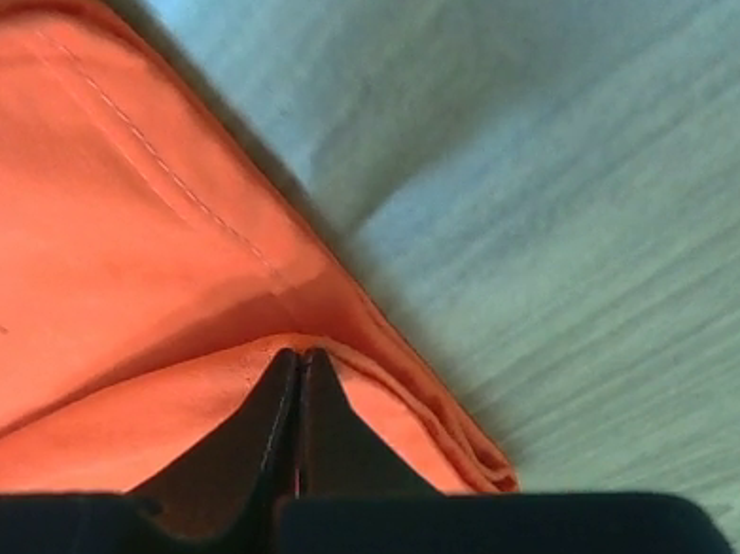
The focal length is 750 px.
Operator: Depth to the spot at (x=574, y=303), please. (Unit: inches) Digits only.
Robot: 6.5
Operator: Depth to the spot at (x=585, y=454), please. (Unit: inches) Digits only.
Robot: 8.1
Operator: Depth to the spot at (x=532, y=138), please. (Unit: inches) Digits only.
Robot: 5.4
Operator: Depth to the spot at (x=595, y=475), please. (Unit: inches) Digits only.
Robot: 8.4
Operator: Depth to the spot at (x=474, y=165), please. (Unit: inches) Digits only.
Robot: 5.6
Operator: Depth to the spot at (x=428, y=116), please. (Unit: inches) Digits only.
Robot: 5.3
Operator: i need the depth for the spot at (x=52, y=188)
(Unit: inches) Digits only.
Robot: 6.0
